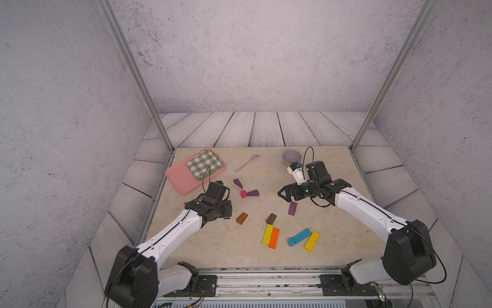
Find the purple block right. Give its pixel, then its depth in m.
(293, 206), 0.959 m
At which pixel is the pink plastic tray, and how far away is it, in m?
(204, 164), 1.139 m
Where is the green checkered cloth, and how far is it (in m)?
(206, 161), 1.158 m
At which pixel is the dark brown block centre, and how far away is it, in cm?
(272, 217), 92.9 cm
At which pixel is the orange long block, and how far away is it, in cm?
(273, 241), 85.6 cm
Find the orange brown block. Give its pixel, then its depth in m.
(241, 219), 0.911 m
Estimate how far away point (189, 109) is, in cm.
106.9
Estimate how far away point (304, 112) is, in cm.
108.7
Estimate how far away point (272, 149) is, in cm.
124.0
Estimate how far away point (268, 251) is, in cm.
83.9
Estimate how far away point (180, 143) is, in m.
1.255
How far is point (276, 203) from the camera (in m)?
0.985
